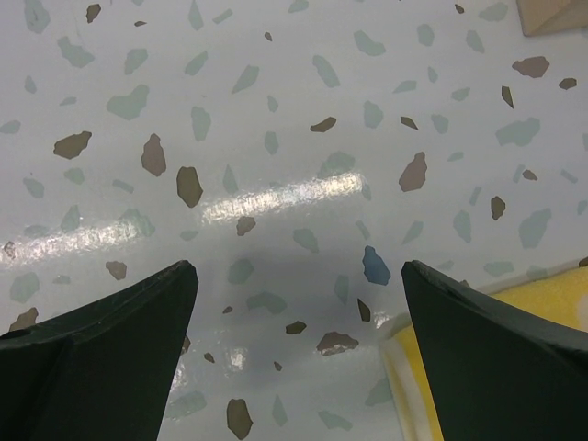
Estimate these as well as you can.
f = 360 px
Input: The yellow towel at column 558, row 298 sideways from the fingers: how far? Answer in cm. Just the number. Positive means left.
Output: -13.0
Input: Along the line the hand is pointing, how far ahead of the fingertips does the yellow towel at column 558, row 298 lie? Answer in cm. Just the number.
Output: 0.5
